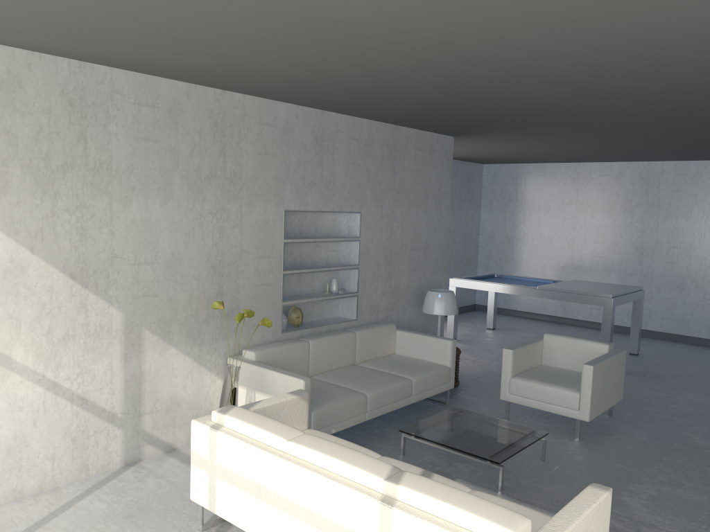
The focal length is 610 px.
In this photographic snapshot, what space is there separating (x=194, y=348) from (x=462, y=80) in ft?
8.28

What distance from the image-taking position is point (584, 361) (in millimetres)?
5253

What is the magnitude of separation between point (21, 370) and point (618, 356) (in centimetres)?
436

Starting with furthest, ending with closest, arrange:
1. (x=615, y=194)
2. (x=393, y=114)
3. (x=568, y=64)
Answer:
(x=615, y=194) → (x=393, y=114) → (x=568, y=64)

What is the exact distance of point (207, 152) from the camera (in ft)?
13.9

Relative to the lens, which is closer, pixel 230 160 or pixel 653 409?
pixel 230 160

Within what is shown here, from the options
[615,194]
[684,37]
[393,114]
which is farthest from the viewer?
[615,194]

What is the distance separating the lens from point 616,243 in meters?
9.01

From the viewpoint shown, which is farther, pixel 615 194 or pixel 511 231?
pixel 511 231

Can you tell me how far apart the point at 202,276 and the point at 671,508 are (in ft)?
10.9

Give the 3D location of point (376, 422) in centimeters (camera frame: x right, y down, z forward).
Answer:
(18, 126, 495)

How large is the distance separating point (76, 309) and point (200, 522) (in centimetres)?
144

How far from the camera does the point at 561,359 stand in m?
5.39

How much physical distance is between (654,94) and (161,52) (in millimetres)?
2987

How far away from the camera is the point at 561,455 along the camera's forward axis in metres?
4.41

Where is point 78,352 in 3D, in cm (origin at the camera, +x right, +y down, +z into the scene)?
(-165, 52, 368)

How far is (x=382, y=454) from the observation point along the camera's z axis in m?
4.32

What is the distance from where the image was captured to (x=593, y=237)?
9.22 meters

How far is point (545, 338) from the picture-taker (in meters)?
5.48

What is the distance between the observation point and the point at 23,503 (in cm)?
344

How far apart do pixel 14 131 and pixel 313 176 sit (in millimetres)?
2282

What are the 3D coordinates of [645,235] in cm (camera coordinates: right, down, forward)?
(413, -44, 875)

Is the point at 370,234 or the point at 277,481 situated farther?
the point at 370,234
